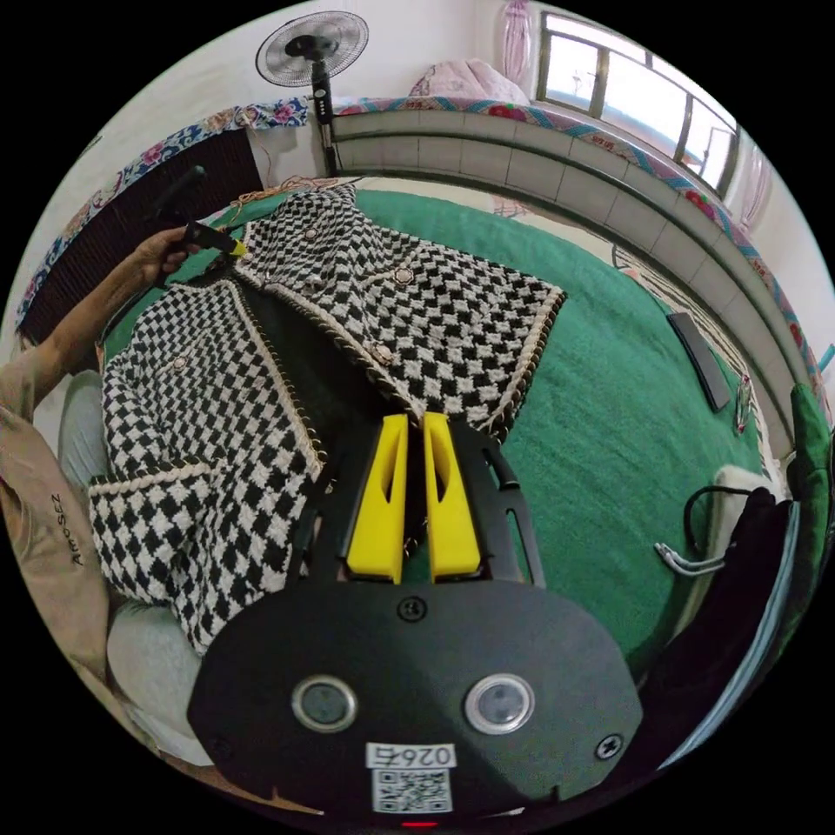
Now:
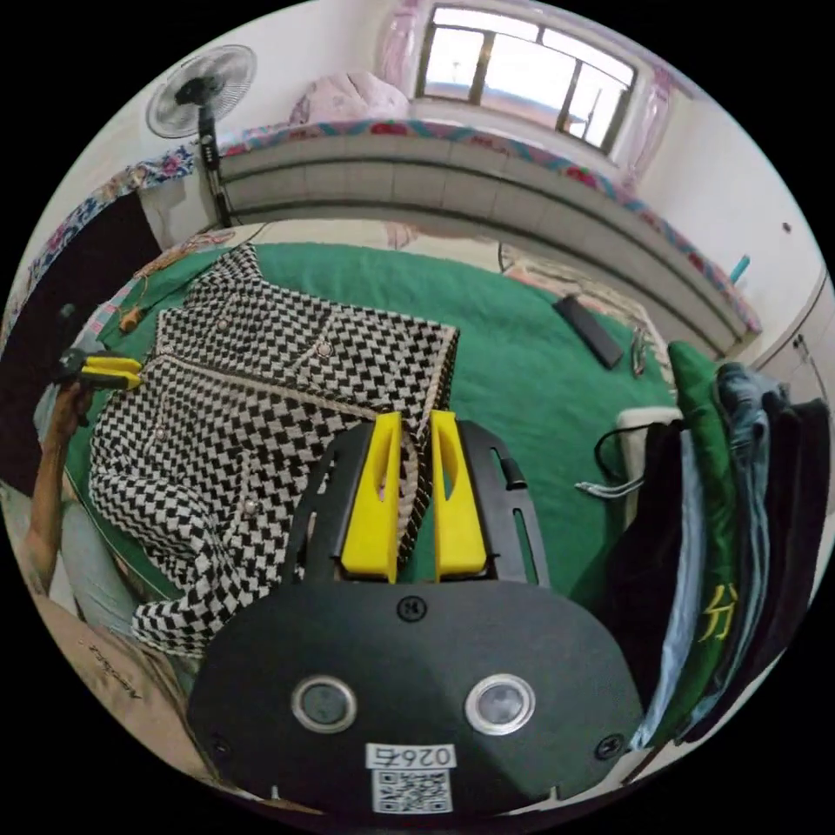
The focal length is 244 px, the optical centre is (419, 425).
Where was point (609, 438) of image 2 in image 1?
[703, 496]
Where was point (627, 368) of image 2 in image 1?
[730, 420]
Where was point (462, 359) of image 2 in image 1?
[558, 333]
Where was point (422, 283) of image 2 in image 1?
[525, 248]
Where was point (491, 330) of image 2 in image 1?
[598, 317]
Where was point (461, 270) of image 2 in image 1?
[571, 251]
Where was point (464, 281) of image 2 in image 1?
[574, 261]
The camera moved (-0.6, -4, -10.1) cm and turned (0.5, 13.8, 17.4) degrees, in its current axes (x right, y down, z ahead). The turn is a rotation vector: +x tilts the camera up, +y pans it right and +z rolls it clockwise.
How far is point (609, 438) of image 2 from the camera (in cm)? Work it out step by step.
Match in image 1: (703, 496)
Lens distortion: too large to triangulate
Depth ≈ 38.1 cm
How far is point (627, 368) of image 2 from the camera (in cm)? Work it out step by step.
Match in image 1: (730, 420)
Lens distortion: too large to triangulate
Depth ≈ 47.4 cm
